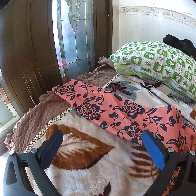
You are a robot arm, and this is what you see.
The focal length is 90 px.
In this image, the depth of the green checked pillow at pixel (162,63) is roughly 28.1 cm.
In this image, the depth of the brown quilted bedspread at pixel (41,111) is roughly 24.9 cm.
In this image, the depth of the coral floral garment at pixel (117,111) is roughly 24.7 cm.
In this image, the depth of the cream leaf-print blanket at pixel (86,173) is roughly 13.0 cm.
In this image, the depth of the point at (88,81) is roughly 38.9 cm.
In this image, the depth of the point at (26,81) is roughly 47.9 cm.
